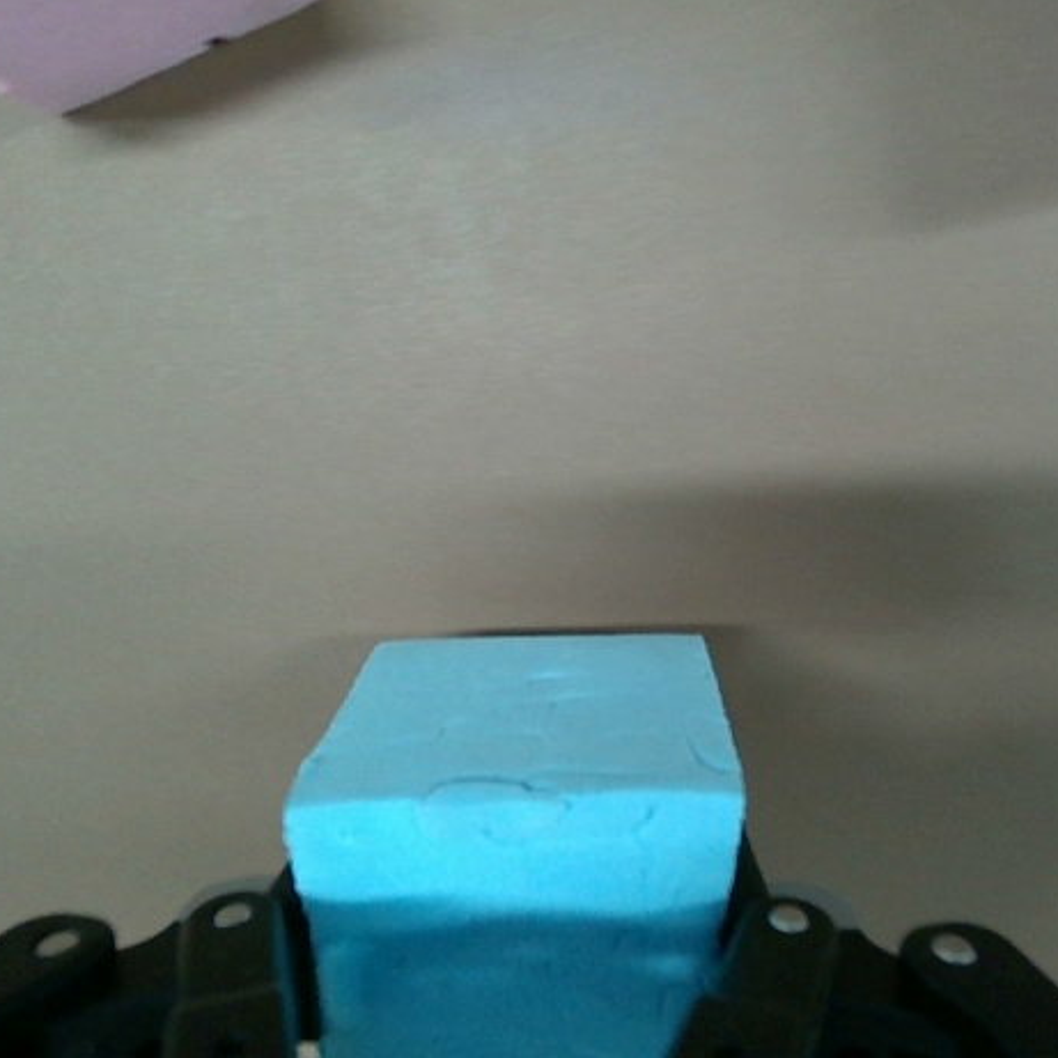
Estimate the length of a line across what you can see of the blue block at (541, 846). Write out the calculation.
True size ≈ 6.0 cm
Edges: (288, 846), (737, 846)
Size in pixels = 737 - 288 = 449 px
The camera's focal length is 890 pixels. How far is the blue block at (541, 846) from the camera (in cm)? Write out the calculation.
Distance = focal length · true size / size in pixels = 890 · 6.0 / 449 = 11.9 cm
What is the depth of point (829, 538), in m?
0.19
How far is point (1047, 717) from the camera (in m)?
0.19
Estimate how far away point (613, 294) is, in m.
0.19
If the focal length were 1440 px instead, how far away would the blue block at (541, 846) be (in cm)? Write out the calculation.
Distance = focal length · true size / size in pixels = 1440 · 6.0 / 449 = 19.2 cm
